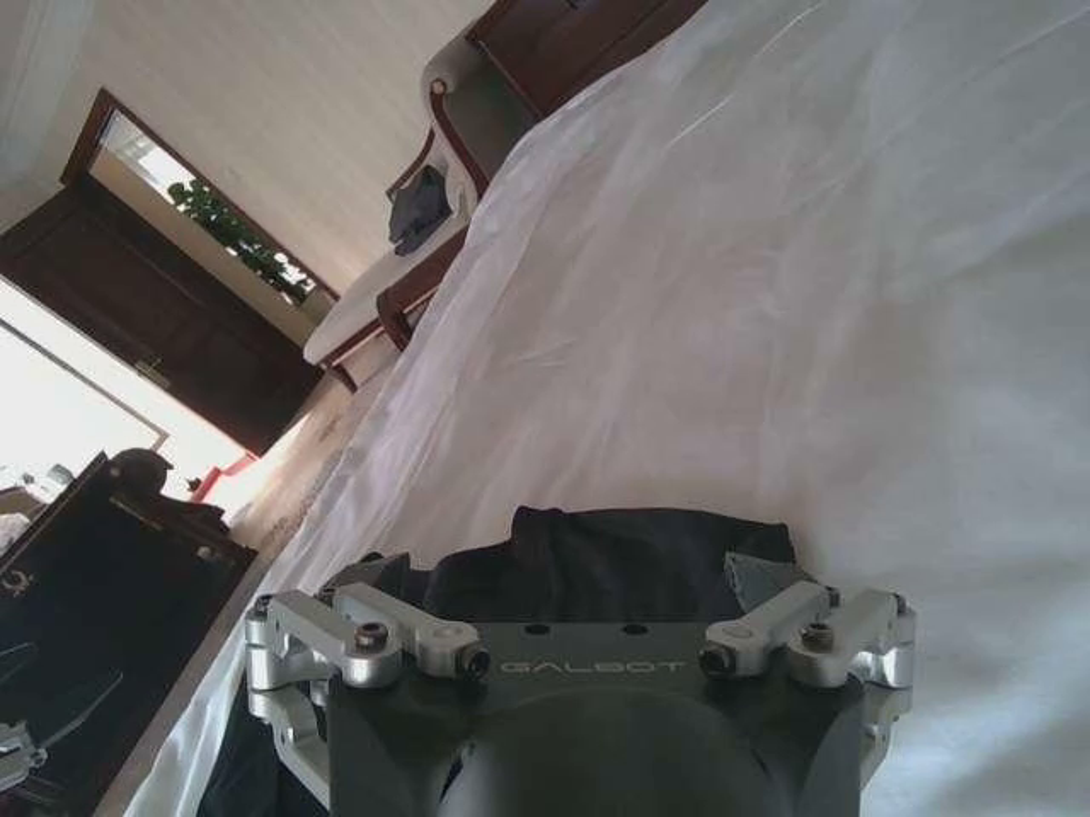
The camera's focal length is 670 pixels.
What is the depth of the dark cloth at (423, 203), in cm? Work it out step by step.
Physical size ≈ 38.3 cm
Edge pixels: (390, 237), (444, 183)
Size in the image = √((444 - 390)² + (237 - 183)²) = 76 px
Distance from the camera = focal length × physical size / size in the image = 670 × 38.3 / 76 = 337.6 cm
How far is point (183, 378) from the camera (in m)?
4.487
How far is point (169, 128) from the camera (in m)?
3.852
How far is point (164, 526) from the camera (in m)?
3.151
